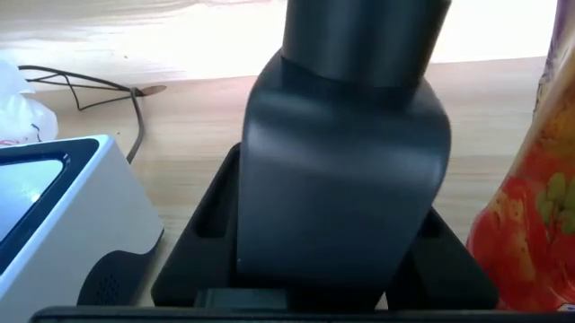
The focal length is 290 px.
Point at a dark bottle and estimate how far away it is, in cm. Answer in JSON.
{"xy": [346, 144], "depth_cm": 5.4}
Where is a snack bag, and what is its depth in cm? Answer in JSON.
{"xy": [534, 268], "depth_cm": 8.9}
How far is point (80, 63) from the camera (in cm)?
47.8
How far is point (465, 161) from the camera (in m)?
0.192
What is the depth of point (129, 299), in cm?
12.9
